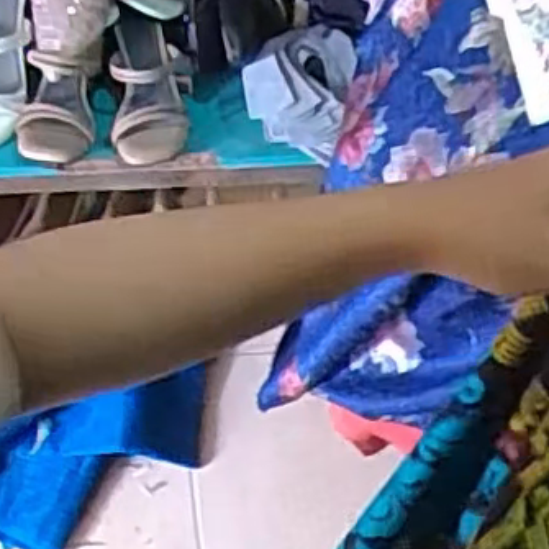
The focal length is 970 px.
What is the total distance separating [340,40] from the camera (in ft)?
3.860

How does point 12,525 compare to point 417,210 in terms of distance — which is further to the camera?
point 12,525

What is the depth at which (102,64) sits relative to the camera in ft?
3.828

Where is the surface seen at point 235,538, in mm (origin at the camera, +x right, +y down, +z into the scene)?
(-60, 404, 1480)

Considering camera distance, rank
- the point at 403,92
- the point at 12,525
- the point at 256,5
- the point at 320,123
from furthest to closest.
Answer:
1. the point at 12,525
2. the point at 256,5
3. the point at 320,123
4. the point at 403,92

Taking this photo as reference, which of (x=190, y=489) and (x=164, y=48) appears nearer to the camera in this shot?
(x=164, y=48)

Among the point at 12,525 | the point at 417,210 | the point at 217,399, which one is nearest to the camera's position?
the point at 417,210

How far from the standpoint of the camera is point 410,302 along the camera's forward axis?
2.685 feet

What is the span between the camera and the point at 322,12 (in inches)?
48.51

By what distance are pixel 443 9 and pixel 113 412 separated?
3.090ft

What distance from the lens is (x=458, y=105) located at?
79.8cm

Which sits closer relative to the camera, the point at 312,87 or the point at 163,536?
the point at 312,87

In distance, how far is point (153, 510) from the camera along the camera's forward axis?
151.5 centimetres

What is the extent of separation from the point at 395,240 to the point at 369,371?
1.725 ft

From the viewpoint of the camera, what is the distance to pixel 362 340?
0.878 meters

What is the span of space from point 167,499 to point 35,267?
1.169 metres

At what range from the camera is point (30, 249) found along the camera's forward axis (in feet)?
1.396

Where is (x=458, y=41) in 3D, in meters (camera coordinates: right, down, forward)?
(0.144, -0.183, 0.784)

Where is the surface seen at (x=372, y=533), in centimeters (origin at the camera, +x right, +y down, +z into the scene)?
(5.7, 15.1, 56.9)

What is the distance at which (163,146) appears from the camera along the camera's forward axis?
1.122 meters

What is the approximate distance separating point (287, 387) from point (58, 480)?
69.9cm

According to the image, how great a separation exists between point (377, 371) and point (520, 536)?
20.85 inches

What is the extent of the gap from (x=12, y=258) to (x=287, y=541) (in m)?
1.112
